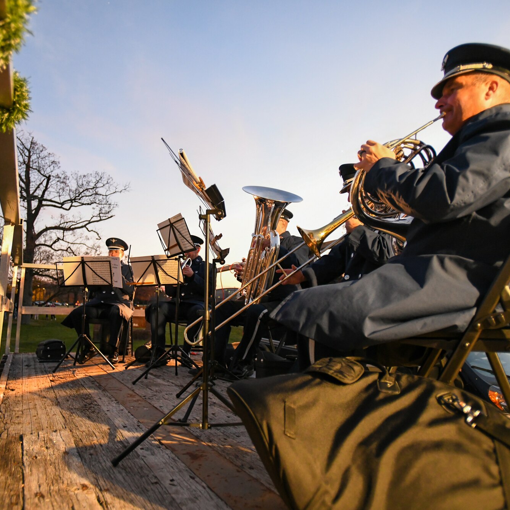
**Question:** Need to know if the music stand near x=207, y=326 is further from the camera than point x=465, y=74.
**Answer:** Yep.

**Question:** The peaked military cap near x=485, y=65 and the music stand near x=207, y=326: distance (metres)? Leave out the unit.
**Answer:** 1.3

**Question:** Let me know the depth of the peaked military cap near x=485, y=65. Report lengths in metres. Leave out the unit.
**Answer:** 1.4

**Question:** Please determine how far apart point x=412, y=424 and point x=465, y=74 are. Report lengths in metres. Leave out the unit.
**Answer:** 1.0

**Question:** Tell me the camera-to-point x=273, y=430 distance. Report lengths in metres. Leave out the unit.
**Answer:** 1.1

